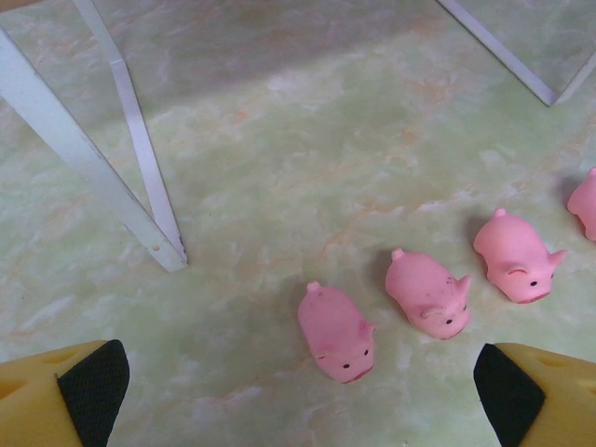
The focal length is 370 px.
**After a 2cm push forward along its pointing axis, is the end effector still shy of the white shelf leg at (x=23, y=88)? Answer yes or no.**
yes

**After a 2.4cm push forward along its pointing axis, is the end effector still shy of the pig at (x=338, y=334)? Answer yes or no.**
yes

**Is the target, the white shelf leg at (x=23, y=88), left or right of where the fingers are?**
left

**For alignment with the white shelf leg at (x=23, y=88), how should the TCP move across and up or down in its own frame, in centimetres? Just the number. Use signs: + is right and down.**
(-7.7, -5.6)

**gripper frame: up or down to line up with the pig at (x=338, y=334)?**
down

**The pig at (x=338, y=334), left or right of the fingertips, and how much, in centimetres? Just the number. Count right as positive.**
+1.7

